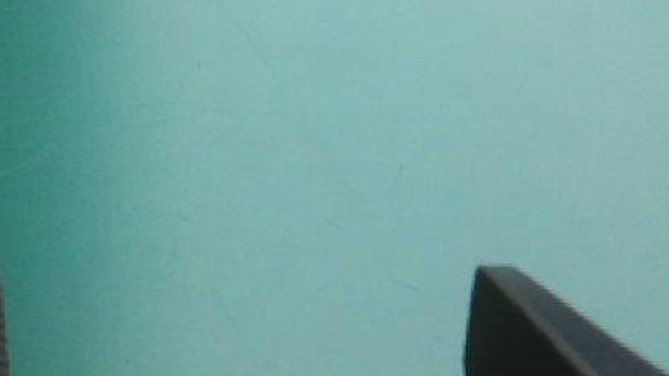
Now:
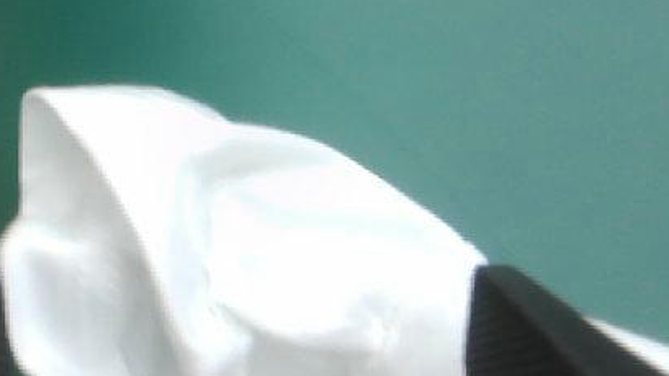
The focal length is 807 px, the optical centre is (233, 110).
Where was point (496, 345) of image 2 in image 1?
on the gripper
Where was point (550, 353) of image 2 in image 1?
on the gripper
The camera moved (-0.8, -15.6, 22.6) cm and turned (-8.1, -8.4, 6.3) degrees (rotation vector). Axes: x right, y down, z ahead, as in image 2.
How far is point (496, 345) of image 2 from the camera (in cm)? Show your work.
Same point in image 1: it moves with the camera, so can't triangulate
Depth ≈ 10.8 cm
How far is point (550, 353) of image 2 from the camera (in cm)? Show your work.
Same point in image 1: it moves with the camera, so can't triangulate
Depth ≈ 9.3 cm
